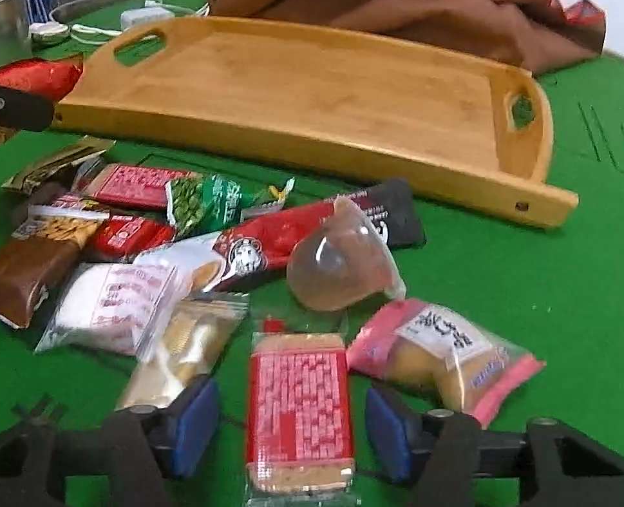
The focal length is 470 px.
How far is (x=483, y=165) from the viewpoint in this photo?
30.0 cm

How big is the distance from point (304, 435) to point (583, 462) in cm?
7.7

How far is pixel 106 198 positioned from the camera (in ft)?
0.81

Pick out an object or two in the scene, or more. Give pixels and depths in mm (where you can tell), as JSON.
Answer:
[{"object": "red-labelled clear biscuit pack", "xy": [301, 411]}, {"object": "green table", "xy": [622, 346], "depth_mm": 201}]

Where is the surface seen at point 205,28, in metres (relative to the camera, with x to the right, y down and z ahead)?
(-0.116, -0.250, 0.481)

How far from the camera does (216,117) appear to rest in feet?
0.93

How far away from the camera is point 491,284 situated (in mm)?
228

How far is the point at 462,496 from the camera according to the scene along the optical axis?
6.3 cm

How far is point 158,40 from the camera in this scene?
1.646 ft

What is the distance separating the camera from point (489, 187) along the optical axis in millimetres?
256

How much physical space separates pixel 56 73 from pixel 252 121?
4.69 inches

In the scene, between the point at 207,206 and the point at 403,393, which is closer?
the point at 403,393

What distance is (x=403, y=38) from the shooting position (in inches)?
18.07

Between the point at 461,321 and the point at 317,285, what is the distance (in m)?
0.06

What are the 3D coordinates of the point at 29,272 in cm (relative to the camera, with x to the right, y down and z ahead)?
(-12.2, 0.7, 18.1)

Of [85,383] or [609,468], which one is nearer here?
[609,468]

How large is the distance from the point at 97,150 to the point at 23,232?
89mm

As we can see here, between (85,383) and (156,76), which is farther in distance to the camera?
(156,76)
